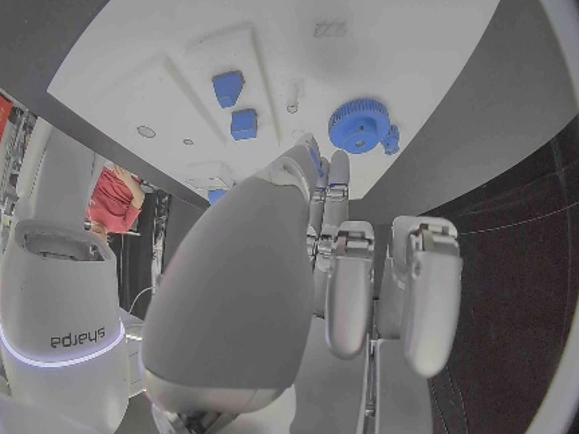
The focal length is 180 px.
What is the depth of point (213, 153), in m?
0.229
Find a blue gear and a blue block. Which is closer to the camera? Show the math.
Blue gear: at (361, 125), depth: about 14.7 cm
Blue block: at (228, 87), depth: about 11.2 cm
Depths: 11.2 < 14.7
Closer to the camera: blue block
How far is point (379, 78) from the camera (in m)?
0.115
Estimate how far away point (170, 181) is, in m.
0.325
